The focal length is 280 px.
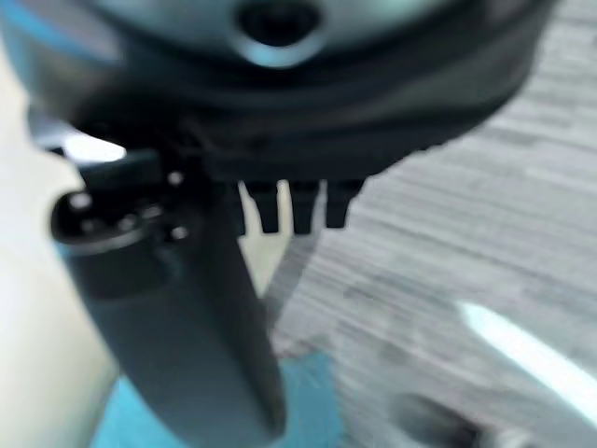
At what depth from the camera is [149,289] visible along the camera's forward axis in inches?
2.69

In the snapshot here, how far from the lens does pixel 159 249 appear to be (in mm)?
65

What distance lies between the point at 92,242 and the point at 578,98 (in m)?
0.849

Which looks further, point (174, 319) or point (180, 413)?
point (180, 413)

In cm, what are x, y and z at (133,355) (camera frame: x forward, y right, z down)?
(7.8, -4.5, 3.4)

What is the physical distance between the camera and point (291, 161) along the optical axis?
6.2cm

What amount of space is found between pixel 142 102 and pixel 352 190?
0.239 ft

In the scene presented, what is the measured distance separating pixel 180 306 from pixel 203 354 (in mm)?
19

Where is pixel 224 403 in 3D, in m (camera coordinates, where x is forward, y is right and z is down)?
(0.097, -0.025, 0.058)

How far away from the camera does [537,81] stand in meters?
0.604

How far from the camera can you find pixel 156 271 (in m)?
0.067

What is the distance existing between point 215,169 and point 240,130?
0.018 m

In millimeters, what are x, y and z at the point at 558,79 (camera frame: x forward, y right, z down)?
(593, 558, -328)

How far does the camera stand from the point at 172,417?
9.7 centimetres

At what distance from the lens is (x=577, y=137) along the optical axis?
1.768 feet

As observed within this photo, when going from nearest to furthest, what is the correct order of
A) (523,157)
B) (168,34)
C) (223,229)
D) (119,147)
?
(168,34), (119,147), (223,229), (523,157)

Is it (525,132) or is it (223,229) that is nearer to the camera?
(223,229)

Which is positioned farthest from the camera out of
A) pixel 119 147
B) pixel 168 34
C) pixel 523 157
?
pixel 523 157

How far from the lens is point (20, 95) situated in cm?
30.5

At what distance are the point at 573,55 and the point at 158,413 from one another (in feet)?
3.094

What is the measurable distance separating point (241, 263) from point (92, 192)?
1.67 inches

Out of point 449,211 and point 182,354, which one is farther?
point 449,211

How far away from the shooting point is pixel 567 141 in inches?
21.33
